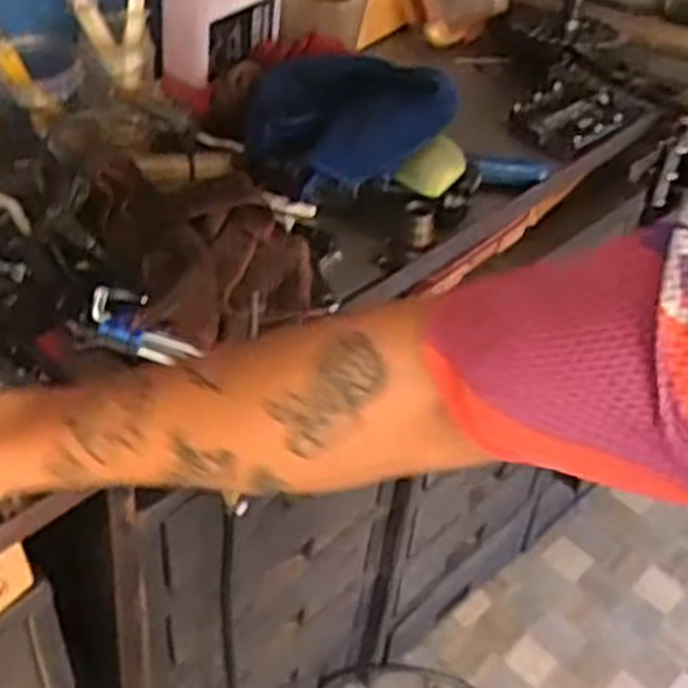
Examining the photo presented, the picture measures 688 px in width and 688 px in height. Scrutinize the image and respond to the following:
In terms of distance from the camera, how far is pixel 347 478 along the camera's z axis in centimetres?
44.4

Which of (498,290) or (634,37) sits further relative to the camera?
(634,37)

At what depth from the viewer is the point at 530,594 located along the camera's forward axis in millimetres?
1650

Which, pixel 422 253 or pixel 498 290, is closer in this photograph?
pixel 498 290

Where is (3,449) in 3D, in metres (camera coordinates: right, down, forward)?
(-0.182, 0.056, 0.485)

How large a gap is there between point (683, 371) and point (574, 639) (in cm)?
137.4

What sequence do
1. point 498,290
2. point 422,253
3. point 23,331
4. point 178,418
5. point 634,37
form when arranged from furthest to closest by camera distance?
point 634,37 > point 422,253 > point 23,331 > point 178,418 > point 498,290

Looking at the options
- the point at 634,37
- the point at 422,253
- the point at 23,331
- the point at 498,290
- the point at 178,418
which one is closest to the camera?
the point at 498,290

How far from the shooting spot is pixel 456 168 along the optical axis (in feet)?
2.771

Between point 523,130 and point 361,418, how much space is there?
655 millimetres

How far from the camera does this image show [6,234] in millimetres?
807

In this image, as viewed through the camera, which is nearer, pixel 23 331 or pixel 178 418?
pixel 178 418

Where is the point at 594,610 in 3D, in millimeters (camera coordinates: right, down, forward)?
(401, 429, 1608)

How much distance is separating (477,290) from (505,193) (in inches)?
21.95

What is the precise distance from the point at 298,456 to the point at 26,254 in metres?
0.436

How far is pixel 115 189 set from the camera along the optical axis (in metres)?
0.766

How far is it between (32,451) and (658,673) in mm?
1368

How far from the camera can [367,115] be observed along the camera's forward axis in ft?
2.810

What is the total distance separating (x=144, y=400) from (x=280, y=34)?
0.647m

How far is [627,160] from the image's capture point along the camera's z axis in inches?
44.92

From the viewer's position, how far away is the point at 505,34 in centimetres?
108.8

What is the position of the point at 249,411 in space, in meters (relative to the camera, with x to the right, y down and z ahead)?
(-0.045, 0.031, 0.431)

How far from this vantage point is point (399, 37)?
1.122m
